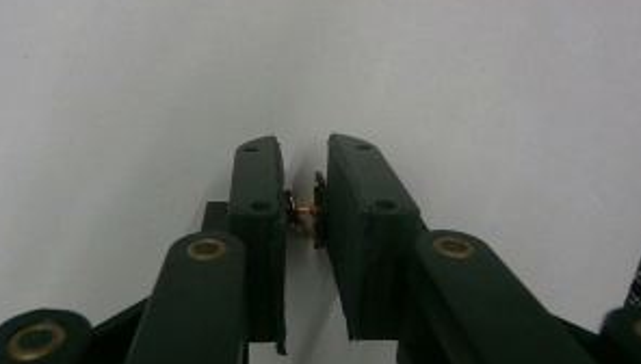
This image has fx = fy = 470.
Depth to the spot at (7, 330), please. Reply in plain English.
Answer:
0.058 m from the camera.
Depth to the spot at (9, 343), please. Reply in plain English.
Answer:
0.056 m from the camera.
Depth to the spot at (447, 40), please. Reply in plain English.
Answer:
0.125 m from the camera.
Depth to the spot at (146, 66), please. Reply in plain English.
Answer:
0.118 m from the camera.
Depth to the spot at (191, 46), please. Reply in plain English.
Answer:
0.120 m from the camera.
